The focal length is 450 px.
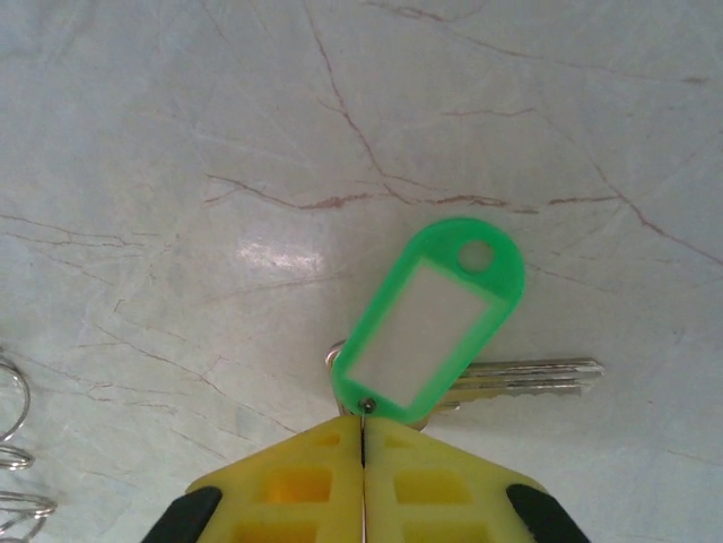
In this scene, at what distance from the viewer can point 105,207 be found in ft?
0.29

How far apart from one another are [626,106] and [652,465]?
0.242 ft

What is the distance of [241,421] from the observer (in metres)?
0.11

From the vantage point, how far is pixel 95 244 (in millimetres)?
94

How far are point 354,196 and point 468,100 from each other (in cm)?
2.4

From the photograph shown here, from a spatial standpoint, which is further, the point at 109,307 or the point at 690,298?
the point at 109,307

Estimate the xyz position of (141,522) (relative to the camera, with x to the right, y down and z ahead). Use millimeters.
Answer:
(-71, 82, 145)

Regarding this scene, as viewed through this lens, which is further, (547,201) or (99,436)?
(99,436)

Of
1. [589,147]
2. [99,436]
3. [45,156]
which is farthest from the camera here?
[99,436]

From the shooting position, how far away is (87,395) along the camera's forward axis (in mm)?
119

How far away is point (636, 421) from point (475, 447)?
0.03 metres

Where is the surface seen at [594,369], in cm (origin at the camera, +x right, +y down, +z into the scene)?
(4.5, 1.8, 8.4)

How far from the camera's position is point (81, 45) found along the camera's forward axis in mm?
74

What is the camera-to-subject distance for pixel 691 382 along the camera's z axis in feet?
0.27

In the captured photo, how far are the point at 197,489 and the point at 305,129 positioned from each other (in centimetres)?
5.8

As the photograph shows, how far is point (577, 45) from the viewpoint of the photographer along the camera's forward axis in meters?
0.06

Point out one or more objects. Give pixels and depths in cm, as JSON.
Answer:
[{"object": "green plastic tag", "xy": [435, 317], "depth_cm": 8.2}, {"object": "silver keys", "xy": [529, 377], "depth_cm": 8.7}]

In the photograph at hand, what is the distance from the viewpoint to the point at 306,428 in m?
0.11
